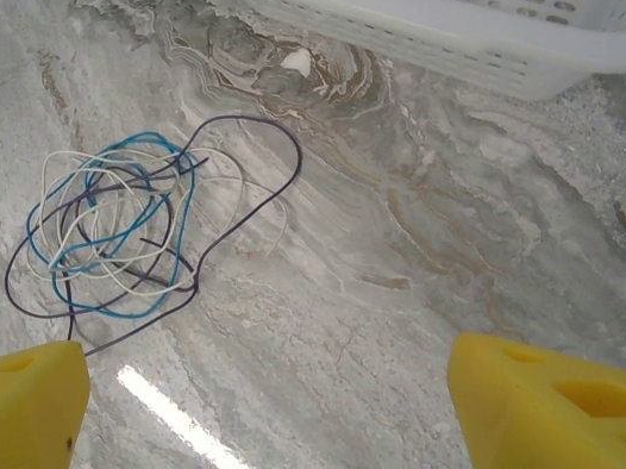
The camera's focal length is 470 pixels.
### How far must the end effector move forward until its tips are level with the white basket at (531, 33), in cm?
Around 8.6cm forward.

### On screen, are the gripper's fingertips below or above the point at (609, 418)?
The gripper's fingertips appear above the point at (609, 418) in the photo.

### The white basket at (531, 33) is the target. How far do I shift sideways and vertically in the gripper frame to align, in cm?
It's 8.6cm right and 5.2cm up in the gripper's frame.

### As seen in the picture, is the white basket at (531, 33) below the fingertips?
No.

